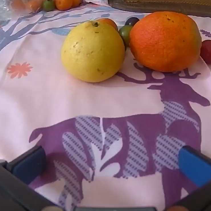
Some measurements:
Question: Edge to edge, how wide is the yellow lemon at pixel [93, 51] (centimeters)? Return JSON.
Answer: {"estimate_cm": 6.3}

Question: Depth check: which is nearer the camera, the red cherry tomato at pixel [210, 50] or the yellow lemon at pixel [93, 51]? Return JSON.
Answer: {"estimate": "yellow lemon"}

Question: Estimate depth: the big orange at pixel [165, 41]. Use centimeters. Return JSON.
Answer: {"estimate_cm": 18.8}

